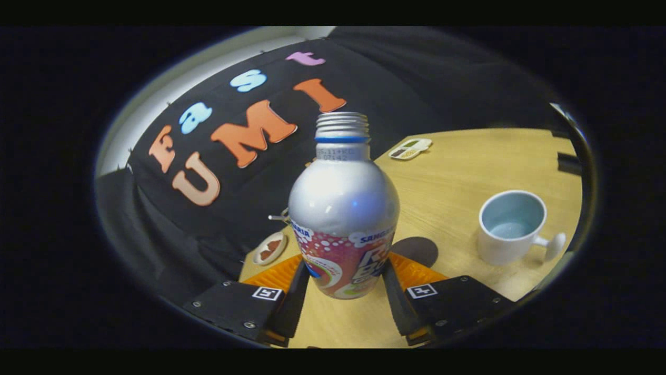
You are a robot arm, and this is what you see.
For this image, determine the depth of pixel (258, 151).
around 73.0 cm
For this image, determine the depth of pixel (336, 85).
around 67.6 cm
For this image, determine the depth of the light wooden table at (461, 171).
around 29.5 cm
